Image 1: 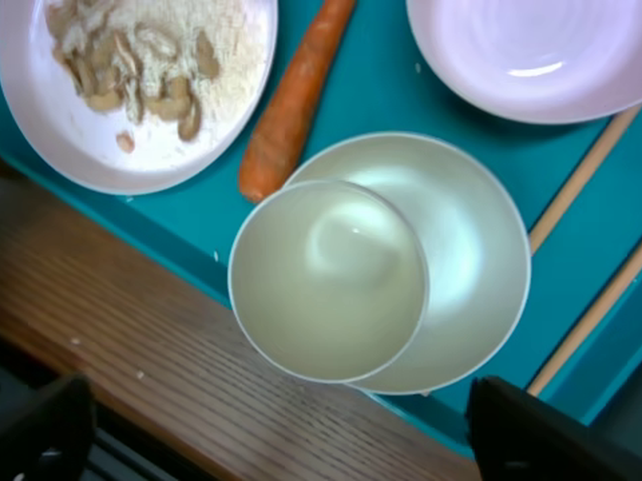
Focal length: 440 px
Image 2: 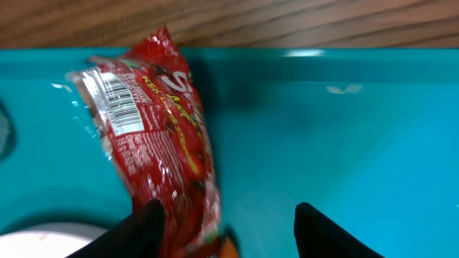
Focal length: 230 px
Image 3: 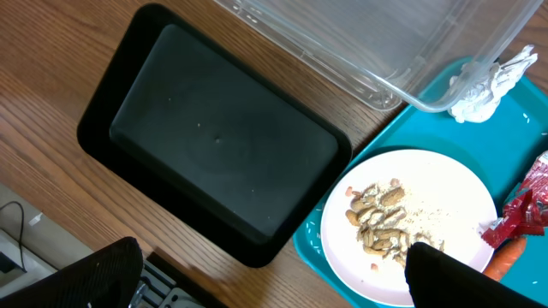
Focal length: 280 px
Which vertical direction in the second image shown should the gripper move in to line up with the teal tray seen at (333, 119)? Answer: up
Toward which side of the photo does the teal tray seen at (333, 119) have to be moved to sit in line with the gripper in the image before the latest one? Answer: left
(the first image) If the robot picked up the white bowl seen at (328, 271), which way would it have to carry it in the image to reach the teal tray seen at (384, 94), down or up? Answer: up
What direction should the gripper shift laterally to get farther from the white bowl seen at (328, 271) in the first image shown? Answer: left
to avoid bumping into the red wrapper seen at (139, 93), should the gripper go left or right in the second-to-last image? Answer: right
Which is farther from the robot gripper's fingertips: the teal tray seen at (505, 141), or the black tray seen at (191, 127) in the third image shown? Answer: the teal tray
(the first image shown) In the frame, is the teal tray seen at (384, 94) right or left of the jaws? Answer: right
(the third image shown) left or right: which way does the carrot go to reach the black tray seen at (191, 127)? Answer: left
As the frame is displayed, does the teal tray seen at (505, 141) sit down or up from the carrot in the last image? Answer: up
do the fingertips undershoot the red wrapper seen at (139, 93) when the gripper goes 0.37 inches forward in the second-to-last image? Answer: yes
